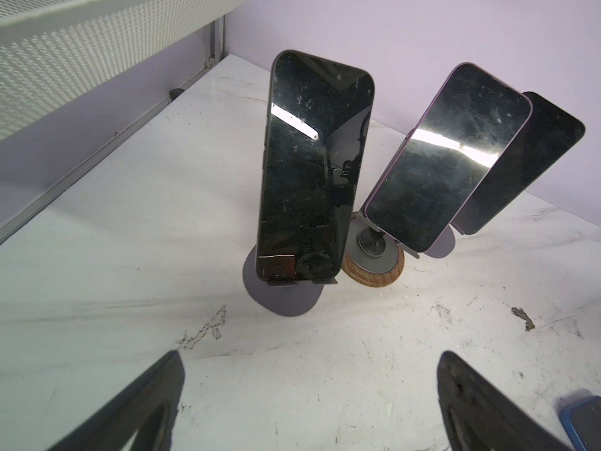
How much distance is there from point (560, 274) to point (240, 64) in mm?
615

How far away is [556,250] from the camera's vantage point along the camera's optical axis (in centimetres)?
40.0

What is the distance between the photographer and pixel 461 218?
279mm

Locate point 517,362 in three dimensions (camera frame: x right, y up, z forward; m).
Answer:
(0.242, -0.143, 0.272)

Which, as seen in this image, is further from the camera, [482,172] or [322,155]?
[482,172]

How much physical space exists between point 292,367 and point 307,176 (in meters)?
0.15

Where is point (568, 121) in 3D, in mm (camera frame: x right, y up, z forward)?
(270, 98, 240)

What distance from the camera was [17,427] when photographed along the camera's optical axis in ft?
0.55

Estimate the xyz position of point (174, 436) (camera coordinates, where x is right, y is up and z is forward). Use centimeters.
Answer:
(-8.6, -13.5, 18.1)

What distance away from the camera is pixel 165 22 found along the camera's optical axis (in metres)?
0.15

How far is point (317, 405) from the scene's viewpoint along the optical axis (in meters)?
0.21

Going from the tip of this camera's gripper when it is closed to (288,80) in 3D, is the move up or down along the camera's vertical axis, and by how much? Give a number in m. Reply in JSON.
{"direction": "up", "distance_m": 0.132}

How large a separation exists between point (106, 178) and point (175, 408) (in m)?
0.26

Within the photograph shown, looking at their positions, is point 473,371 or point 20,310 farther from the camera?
point 20,310

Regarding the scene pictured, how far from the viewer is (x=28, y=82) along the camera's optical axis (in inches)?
3.94

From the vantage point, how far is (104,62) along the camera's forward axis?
13.4 cm

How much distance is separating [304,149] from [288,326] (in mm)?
151

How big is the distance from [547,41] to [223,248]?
51.7cm

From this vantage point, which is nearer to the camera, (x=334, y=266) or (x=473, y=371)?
(x=473, y=371)

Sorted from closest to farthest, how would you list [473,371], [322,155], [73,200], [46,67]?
1. [473,371]
2. [46,67]
3. [322,155]
4. [73,200]

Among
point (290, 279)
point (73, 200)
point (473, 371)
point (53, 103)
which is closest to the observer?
point (473, 371)

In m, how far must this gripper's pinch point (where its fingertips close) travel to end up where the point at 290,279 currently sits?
0.10

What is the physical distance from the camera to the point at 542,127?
0.817ft

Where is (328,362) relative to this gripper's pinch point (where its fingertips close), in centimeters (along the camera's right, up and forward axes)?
(2.1, -6.5, 13.3)

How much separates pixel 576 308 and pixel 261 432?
44.4 cm

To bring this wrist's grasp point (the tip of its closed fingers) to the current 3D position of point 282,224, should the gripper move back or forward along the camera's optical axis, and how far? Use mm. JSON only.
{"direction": "forward", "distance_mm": 87}

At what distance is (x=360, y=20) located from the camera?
0.40 meters
